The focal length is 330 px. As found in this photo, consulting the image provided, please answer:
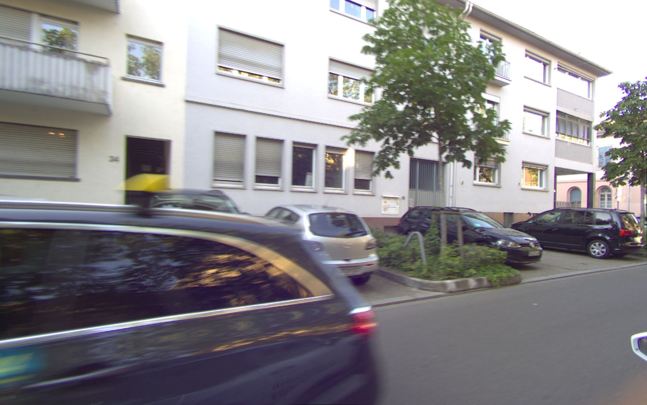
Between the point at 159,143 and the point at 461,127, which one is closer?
the point at 461,127

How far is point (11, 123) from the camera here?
8.22 m

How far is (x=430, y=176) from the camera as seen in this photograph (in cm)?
1611

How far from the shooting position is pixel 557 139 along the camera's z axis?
21.0 meters

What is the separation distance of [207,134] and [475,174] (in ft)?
43.7

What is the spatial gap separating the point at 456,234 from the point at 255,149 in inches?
274

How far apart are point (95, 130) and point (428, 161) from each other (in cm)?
1395

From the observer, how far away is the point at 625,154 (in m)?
13.7

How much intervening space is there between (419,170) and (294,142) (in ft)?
26.6

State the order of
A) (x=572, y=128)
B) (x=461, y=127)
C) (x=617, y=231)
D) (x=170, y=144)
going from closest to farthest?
1. (x=461, y=127)
2. (x=170, y=144)
3. (x=617, y=231)
4. (x=572, y=128)

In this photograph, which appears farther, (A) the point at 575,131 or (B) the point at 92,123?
(A) the point at 575,131

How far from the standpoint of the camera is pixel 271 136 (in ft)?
37.6

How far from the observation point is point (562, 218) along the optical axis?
1231 cm

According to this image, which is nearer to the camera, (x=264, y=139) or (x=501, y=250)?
(x=501, y=250)

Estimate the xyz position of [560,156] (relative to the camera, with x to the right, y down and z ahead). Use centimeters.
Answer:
(1483, -293, 2100)

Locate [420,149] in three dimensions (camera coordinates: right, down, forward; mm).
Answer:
(4269, -2436, 15020)

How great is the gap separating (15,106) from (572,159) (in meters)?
27.5

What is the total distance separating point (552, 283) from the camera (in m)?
6.99

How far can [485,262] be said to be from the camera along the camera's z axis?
7164mm

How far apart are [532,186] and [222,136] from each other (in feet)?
59.8

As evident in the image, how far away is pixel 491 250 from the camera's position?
7.49 metres

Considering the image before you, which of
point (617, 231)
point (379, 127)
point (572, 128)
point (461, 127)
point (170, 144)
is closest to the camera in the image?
point (461, 127)

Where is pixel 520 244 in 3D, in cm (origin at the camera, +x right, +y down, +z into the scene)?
(494, 97, 844)
